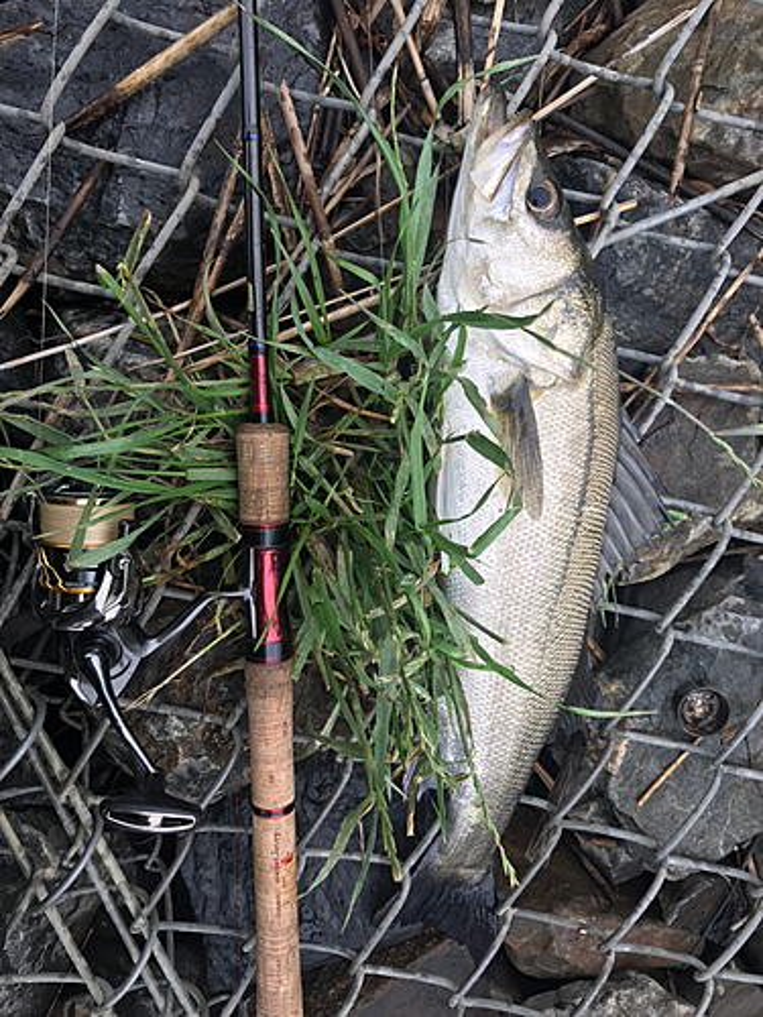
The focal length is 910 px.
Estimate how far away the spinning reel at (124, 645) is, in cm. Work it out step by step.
Endpoints: (130, 505), (130, 831)
Real span ≈ 16.2 cm
Span in the image = 831 - 505 = 326 px
Depth = focal length * real span / span in the image = 910 * 16.2 / 326 = 45.2 cm
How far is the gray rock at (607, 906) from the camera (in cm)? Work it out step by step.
Endpoints: (507, 829), (678, 967)
Real span ≈ 15.6 cm
Span in the image = sqrt((678 - 507)^2 + (967 - 829)^2) = 220 px
Depth = focal length * real span / span in the image = 910 * 15.6 / 220 = 64.5 cm
